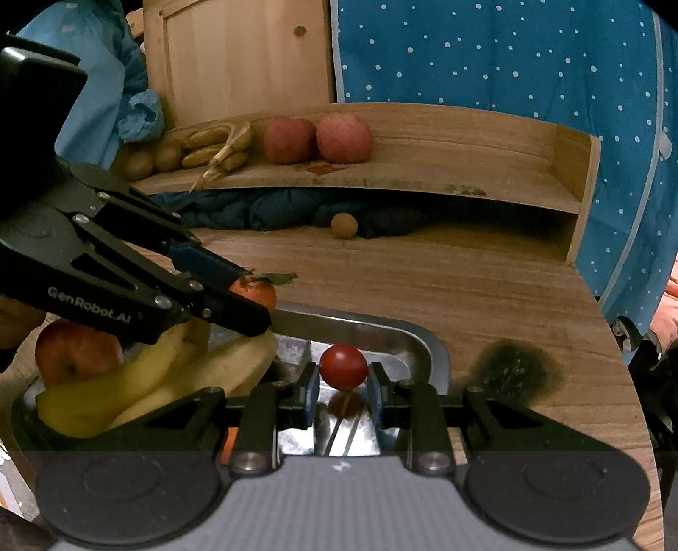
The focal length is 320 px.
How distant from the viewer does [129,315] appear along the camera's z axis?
90mm

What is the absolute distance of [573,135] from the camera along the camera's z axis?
236 millimetres

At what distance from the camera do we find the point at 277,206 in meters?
0.339

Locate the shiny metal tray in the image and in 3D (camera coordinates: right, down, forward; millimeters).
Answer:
[382, 335], at (26, 26, 198)

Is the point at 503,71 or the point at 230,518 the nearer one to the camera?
the point at 230,518

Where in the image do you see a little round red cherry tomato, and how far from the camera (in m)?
(343, 367), 0.143 m

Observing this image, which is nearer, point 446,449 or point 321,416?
point 446,449

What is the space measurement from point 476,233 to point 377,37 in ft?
0.904

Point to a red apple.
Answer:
(72, 352)

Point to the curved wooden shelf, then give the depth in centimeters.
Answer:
(445,170), 30.6 centimeters

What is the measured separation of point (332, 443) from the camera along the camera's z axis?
14.9 centimetres

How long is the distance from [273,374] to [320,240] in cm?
18.1

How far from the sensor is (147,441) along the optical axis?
55 millimetres

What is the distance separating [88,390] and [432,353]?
20.3cm

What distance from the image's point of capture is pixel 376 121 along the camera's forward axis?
1.146 feet

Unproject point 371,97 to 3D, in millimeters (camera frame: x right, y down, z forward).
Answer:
(39, -259, 354)

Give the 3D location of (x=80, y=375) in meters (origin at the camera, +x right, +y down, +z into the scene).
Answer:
(-0.157, 0.049, 0.135)

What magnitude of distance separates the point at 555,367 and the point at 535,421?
143 mm

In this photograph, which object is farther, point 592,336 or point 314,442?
point 592,336

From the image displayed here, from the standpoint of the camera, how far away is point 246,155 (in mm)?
367

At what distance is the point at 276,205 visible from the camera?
0.340m
